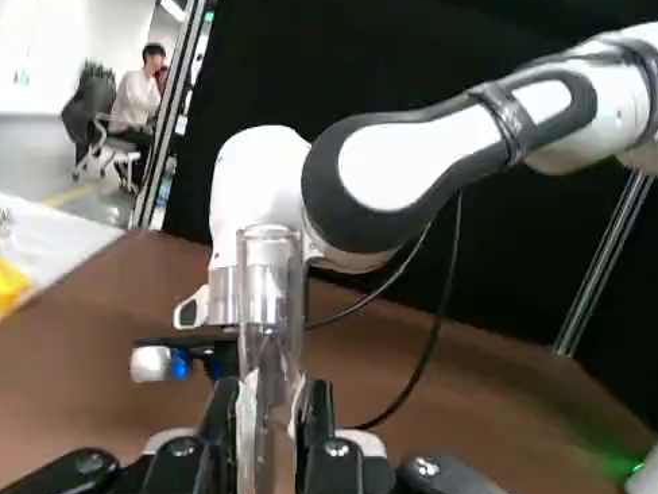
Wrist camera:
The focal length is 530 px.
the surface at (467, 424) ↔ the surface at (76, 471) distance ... 80.3 centimetres
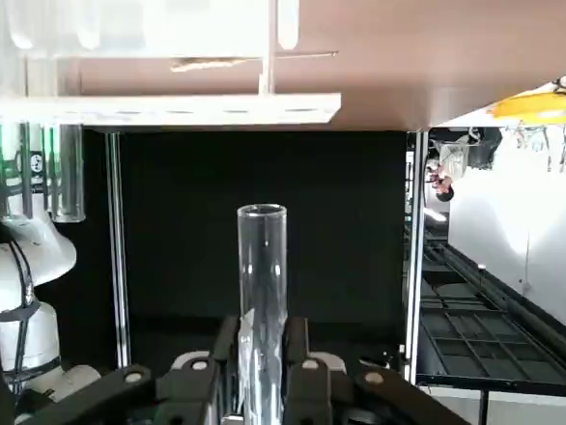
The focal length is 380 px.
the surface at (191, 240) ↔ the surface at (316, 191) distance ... 51.9 centimetres
